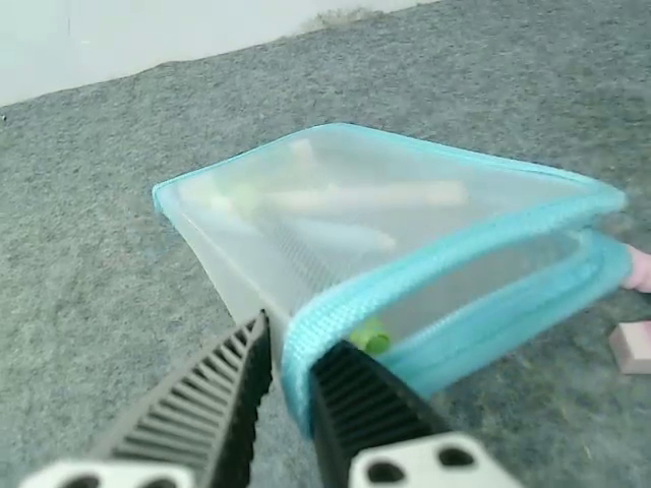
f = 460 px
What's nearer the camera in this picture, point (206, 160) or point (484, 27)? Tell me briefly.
Going with point (206, 160).
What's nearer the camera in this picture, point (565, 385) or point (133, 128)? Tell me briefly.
Going with point (565, 385).
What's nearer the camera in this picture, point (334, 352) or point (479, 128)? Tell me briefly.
Going with point (334, 352).
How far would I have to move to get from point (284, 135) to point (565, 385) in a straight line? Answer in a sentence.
The distance is about 230 millimetres.
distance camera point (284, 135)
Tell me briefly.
Around 323 millimetres.
